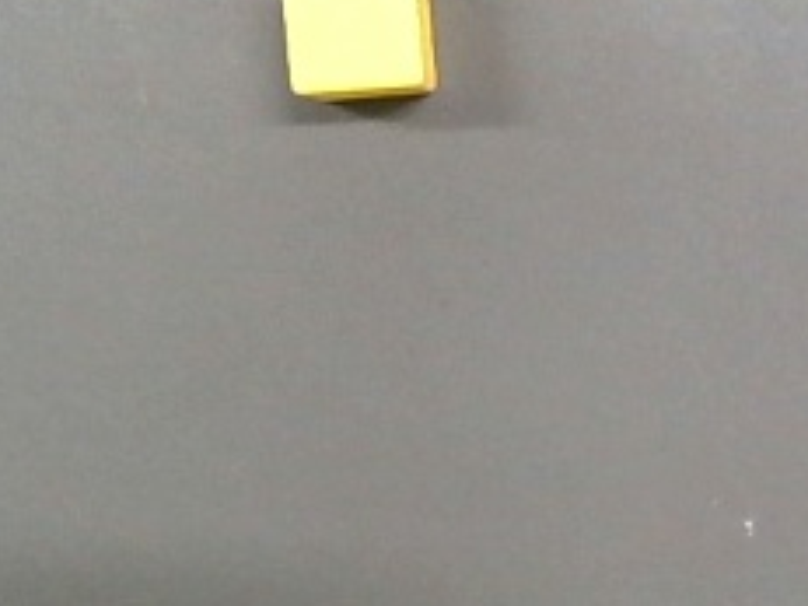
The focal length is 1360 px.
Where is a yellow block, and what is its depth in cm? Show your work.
Pixel: (355, 8)
Opposite edges: (289, 33), (428, 20)
Span in pixels = √((428 - 289)² + (33 - 20)²) = 140 px
Actual span ≈ 5.2 cm
Distance from the camera = focal length × actual span / span in pixels = 1360 × 5.2 / 140 = 50.5 cm
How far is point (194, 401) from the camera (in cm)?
57.3
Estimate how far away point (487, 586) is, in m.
0.580
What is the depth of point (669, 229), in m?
0.560
